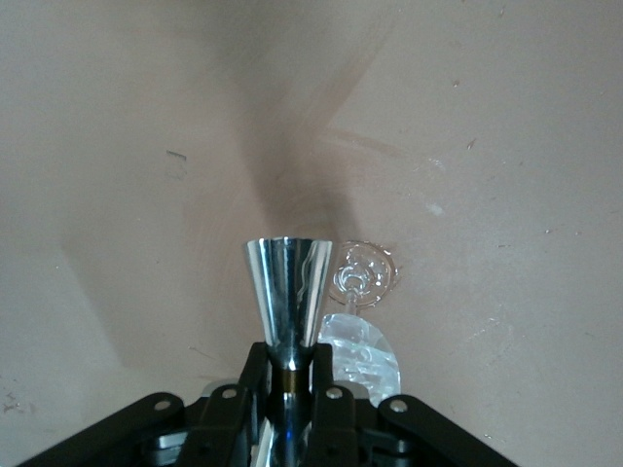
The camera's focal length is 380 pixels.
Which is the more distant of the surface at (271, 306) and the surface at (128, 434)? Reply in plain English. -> I'd go with the surface at (271, 306).
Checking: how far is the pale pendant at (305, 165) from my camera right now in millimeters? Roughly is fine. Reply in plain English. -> I can't see the pale pendant here.
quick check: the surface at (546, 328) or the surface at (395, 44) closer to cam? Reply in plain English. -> The surface at (395, 44) is closer.
